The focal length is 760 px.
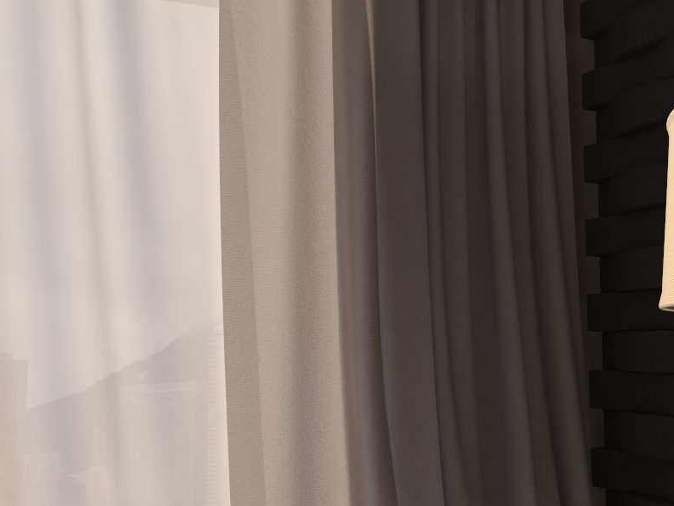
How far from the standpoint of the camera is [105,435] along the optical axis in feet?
4.71

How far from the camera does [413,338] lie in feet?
5.56

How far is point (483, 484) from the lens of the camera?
181 cm

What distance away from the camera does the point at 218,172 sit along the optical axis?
1.62m

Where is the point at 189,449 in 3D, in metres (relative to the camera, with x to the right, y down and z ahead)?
(-0.28, 0.38, 1.52)

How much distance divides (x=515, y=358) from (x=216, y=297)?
27.5 inches

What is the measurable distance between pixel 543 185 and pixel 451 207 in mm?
306

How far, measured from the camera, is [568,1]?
219cm

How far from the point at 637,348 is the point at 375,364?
25.7 inches

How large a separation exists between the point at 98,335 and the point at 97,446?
0.20 m

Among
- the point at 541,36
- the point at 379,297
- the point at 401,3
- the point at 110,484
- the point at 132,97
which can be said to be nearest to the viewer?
the point at 110,484

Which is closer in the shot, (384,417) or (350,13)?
(384,417)

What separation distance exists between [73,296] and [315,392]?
0.49 metres

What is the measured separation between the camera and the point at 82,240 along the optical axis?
144 cm

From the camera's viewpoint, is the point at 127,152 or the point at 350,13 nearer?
the point at 127,152

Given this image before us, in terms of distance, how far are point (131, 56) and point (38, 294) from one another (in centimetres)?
49

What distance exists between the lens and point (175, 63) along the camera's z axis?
5.17 feet

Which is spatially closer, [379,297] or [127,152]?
[127,152]

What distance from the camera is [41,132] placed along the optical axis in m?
1.44

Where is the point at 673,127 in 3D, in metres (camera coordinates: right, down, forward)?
(0.38, -0.15, 0.83)

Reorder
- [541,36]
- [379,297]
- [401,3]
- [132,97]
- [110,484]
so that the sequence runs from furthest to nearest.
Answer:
[541,36] > [401,3] > [379,297] > [132,97] > [110,484]

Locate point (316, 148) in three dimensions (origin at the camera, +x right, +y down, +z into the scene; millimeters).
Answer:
(-41, -223, 1642)

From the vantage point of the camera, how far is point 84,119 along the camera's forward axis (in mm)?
1490
